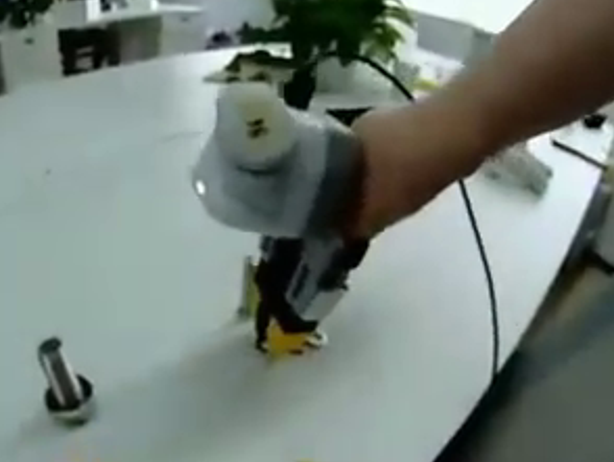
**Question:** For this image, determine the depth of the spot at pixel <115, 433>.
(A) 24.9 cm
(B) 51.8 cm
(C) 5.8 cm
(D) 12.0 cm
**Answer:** (A)

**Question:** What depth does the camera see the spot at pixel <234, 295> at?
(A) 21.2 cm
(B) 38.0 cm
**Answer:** (B)

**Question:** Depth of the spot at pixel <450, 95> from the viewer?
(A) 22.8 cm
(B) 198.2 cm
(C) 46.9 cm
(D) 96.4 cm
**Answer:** (A)

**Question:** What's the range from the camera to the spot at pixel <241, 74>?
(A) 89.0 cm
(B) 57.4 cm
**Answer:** (A)

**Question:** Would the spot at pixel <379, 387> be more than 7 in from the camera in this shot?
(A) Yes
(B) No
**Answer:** (A)

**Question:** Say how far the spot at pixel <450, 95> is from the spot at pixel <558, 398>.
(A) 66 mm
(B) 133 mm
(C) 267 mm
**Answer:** (C)

